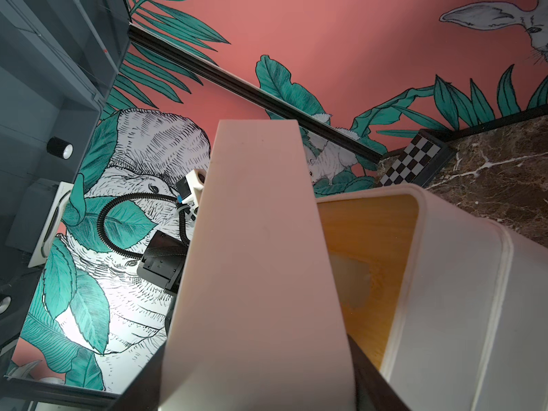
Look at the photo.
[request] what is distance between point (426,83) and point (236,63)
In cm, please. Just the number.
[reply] 50.4
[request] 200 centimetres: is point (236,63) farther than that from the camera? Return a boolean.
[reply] false
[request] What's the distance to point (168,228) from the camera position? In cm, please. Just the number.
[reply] 70.3
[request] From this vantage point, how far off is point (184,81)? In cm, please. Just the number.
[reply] 72.6
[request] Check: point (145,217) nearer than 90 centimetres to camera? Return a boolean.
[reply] true
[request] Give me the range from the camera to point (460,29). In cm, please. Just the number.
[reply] 44.0
